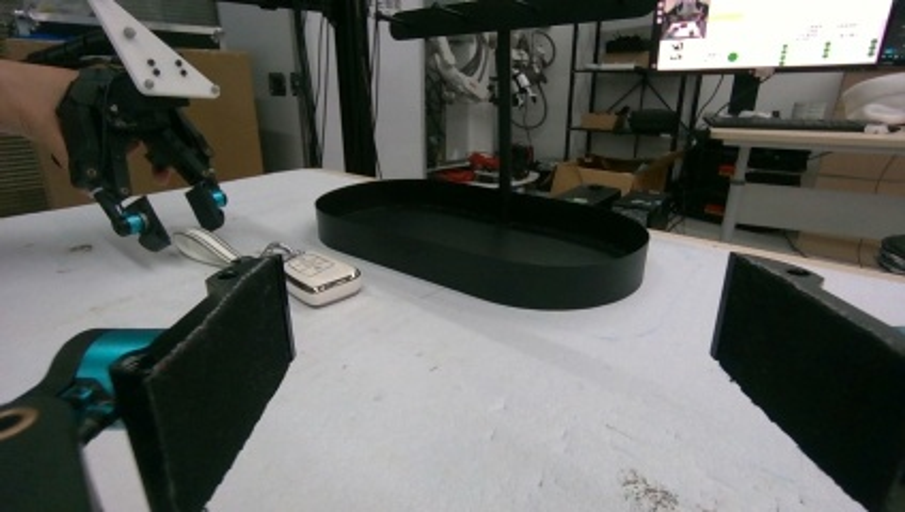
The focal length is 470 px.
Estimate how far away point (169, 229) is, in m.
0.450
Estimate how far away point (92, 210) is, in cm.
52.0
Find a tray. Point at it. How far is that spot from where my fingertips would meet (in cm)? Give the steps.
Where the fingertips would meet: at (488, 282), depth: about 11.2 cm
Tray: at (538, 252), depth: about 37.5 cm
Forward = object depth - fingertip depth = 37.5 - 11.2 = 26.3 cm
Right of the fingertips: about 6.1 cm
Down from the fingertips: about -0.9 cm
Straight-line distance = sqrt(forward^2 + right^2 + down^2) = sqrt(26.3^2 + 6.1^2 + (-0.9)^2) = 27.0 cm
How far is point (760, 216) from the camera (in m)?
1.590
